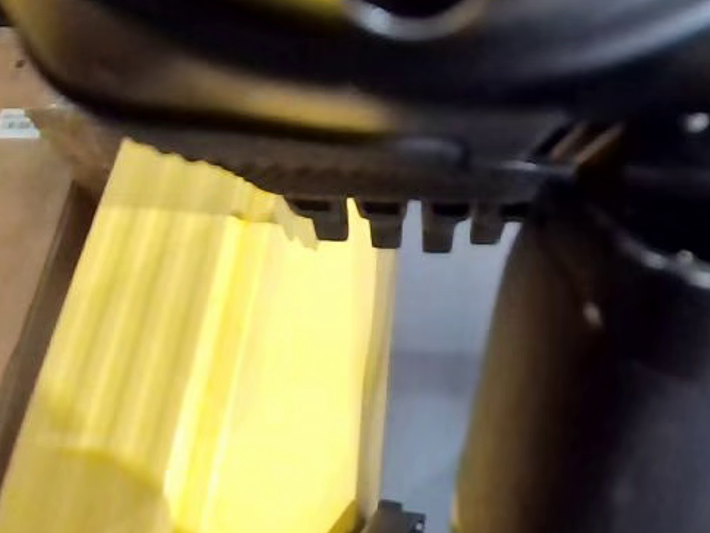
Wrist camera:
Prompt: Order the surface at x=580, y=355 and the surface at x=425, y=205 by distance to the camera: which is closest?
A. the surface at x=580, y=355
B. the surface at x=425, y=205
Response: A

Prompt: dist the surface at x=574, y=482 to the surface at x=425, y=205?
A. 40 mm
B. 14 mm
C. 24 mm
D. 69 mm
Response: D

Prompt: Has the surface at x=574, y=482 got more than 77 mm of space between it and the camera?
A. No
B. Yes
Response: A

